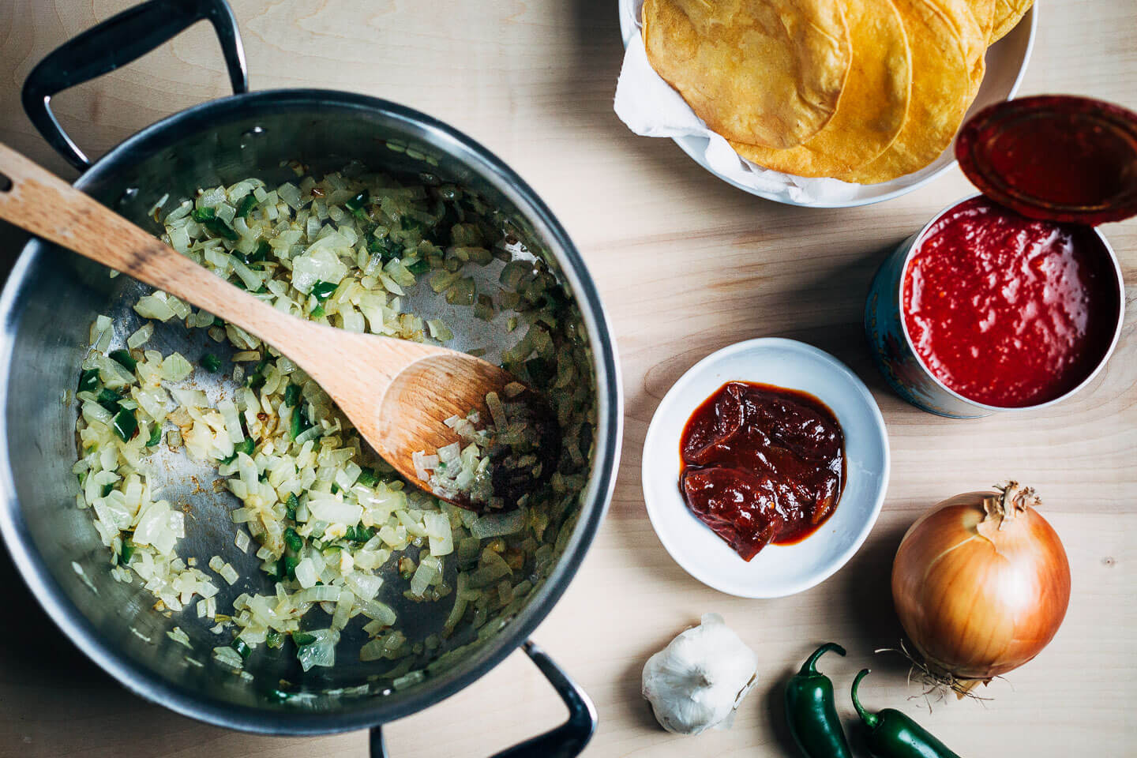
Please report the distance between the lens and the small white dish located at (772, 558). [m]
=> Roughly 0.434 meters from the viewpoint.
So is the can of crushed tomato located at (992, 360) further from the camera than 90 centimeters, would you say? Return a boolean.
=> false
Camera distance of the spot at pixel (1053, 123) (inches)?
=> The depth is 14.5 inches.
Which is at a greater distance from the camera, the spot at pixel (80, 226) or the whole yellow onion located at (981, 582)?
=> The whole yellow onion located at (981, 582).
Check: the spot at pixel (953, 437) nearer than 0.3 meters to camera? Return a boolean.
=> false
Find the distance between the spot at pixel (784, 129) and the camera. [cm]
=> 40.2 centimeters.
